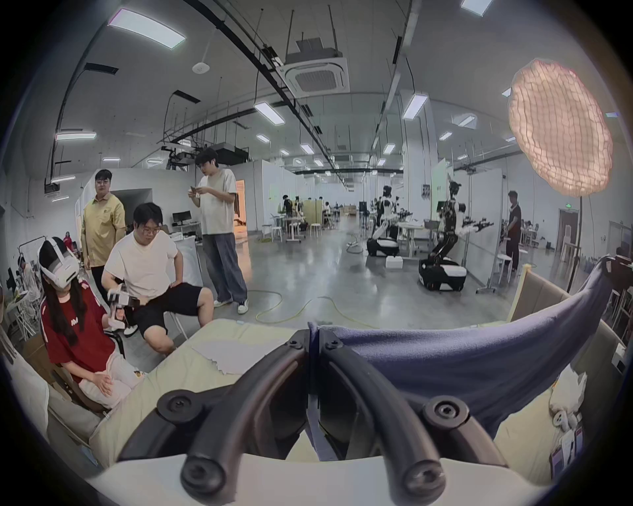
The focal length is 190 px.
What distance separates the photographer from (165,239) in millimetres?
1116

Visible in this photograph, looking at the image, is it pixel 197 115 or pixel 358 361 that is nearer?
pixel 358 361

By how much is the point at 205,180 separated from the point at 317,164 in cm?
595.1

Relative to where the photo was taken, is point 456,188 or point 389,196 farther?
point 389,196

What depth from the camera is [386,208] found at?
11.826ft

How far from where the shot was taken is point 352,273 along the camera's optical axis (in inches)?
121.16

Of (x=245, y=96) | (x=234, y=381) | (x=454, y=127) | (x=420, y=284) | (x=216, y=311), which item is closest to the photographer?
(x=234, y=381)

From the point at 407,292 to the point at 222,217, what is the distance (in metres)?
2.423

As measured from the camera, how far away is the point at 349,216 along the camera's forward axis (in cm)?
657.5

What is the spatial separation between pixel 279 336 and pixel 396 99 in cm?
665.8

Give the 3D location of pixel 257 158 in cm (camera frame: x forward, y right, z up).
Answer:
(662.7, -238.2, 383.8)

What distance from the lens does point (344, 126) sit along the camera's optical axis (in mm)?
5774

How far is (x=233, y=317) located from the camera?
1.806 meters

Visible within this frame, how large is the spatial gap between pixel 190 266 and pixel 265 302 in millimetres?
1121

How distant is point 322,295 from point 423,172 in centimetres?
493.0

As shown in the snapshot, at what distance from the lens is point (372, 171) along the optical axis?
6096 mm

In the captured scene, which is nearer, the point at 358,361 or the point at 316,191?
the point at 358,361

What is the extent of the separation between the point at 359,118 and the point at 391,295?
19.933 feet

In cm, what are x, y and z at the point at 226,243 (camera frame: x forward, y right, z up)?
(178.7, -93.5, 10.5)

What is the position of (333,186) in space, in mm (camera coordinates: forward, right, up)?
(6683, 616, 2532)

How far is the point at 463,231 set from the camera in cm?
193.5

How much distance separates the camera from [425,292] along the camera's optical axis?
2.231 meters

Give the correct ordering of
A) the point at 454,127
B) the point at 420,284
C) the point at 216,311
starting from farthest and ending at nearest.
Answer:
the point at 454,127 → the point at 420,284 → the point at 216,311
